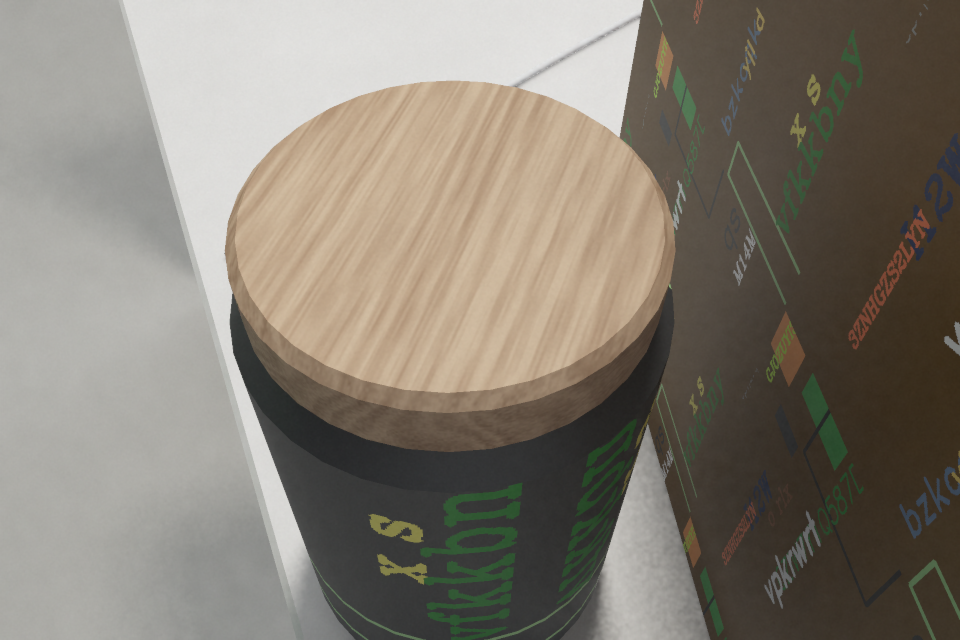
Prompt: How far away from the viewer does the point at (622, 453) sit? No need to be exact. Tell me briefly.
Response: 15 cm, roughly.

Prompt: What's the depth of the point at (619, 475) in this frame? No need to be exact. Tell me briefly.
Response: About 16 cm from the camera.

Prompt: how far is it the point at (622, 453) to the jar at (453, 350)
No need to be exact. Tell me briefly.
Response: My estimate is 4 cm.

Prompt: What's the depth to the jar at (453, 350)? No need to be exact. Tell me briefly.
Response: Close to 12 cm.

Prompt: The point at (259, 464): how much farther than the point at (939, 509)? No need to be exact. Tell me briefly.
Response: 13 cm farther.

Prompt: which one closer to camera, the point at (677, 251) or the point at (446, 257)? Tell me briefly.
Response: The point at (446, 257).

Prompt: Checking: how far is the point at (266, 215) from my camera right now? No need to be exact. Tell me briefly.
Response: The depth is 14 cm.

